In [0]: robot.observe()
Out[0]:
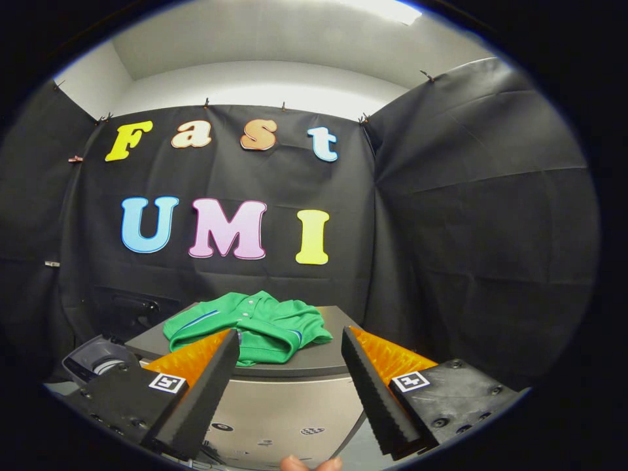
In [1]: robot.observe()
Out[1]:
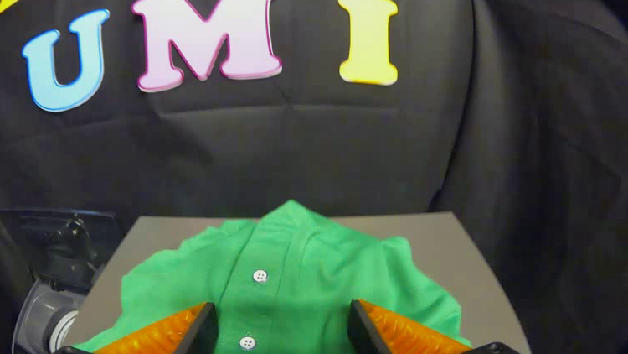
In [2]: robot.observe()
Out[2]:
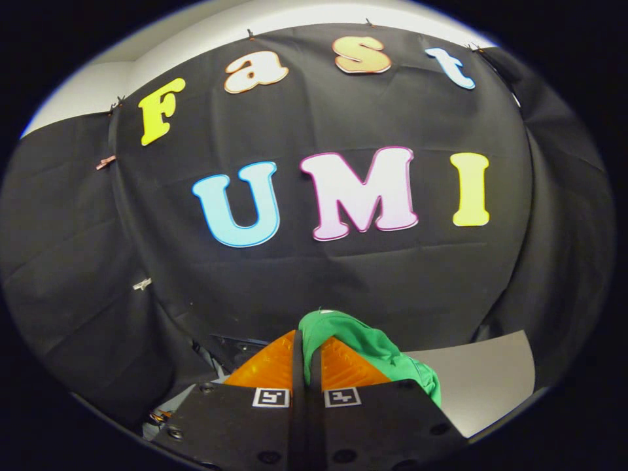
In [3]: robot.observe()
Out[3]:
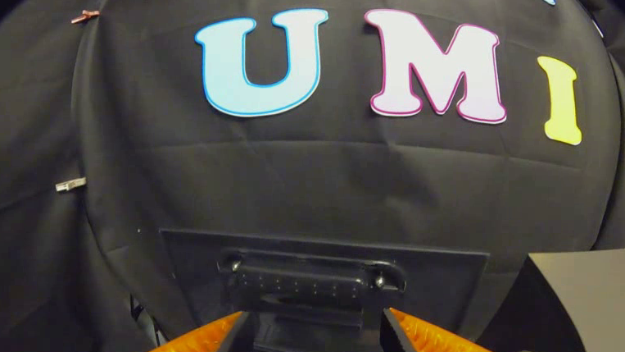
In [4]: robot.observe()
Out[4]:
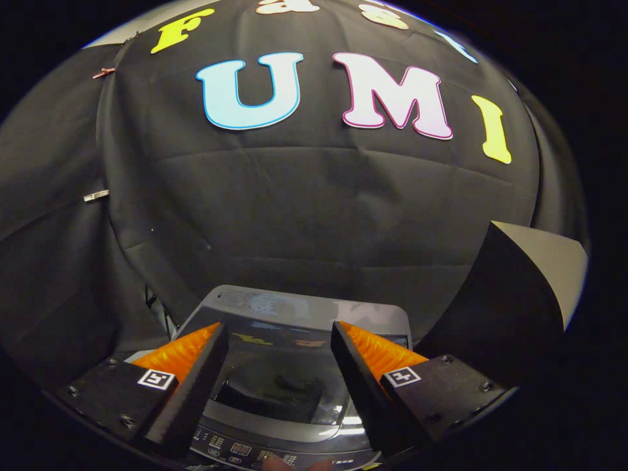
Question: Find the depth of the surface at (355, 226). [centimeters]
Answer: 54.0

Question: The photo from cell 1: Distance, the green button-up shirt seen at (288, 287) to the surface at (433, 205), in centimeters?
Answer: 84.9

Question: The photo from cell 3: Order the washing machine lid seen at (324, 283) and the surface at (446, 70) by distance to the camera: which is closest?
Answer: washing machine lid seen at (324, 283)

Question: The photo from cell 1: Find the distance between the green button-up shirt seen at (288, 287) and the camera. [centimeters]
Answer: 19.3

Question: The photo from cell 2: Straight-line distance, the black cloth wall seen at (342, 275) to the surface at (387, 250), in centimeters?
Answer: 19.7

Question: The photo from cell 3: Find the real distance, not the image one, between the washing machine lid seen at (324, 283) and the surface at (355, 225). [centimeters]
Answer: 40.2

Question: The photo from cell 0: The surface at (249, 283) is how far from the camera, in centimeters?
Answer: 93.6

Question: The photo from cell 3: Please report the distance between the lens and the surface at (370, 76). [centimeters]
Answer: 58.3

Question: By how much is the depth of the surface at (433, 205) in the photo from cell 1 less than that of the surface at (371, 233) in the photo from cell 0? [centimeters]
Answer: 26.7

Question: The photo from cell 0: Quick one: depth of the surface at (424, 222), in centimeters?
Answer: 89.8

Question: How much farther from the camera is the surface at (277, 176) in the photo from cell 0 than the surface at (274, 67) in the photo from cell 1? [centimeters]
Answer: 46.6

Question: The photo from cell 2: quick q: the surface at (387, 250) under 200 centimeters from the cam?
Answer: yes

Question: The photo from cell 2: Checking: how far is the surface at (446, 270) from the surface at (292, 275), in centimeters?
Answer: 61.8

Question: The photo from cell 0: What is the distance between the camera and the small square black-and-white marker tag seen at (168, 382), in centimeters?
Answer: 5.0

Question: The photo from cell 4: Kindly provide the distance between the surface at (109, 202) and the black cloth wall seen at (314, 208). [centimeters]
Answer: 69.6

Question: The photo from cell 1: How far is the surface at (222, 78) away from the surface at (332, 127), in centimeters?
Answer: 32.2

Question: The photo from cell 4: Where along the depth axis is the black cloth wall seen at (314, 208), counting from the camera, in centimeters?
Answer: 52.5

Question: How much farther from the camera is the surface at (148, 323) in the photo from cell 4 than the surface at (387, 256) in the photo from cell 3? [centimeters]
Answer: 50.8

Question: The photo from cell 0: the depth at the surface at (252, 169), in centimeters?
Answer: 106.3

